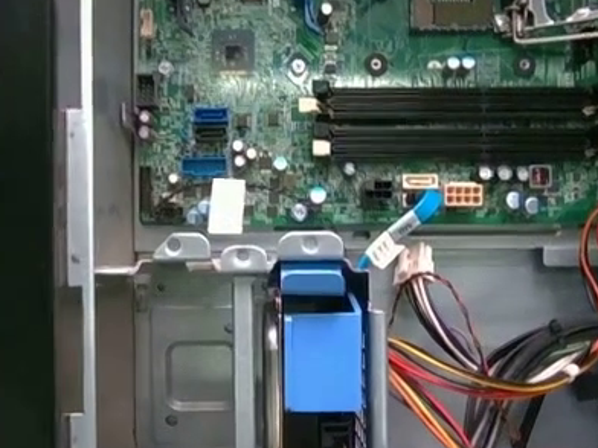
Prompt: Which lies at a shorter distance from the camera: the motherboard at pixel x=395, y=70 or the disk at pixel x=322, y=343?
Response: The disk, it seems.

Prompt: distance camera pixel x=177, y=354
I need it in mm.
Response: It's roughly 310 mm from the lens.

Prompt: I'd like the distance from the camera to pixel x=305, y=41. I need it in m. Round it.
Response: That's 0.31 m.

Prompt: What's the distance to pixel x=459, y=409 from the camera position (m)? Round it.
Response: About 0.29 m from the camera.

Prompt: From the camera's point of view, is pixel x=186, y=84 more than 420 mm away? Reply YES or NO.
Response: NO

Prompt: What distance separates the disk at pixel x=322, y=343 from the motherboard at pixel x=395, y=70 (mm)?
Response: I'd say 190 mm.

